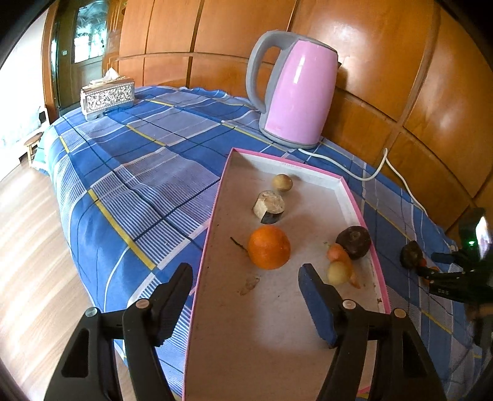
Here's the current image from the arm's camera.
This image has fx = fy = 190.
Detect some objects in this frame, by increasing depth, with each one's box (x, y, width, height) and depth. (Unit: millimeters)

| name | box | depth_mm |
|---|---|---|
| orange fruit | [247, 225, 44, 45] | 154 |
| eggplant piece | [335, 226, 36, 34] | 191 |
| eggplant piece | [252, 191, 33, 33] | 203 |
| pink electric kettle | [246, 31, 92, 118] | 286 |

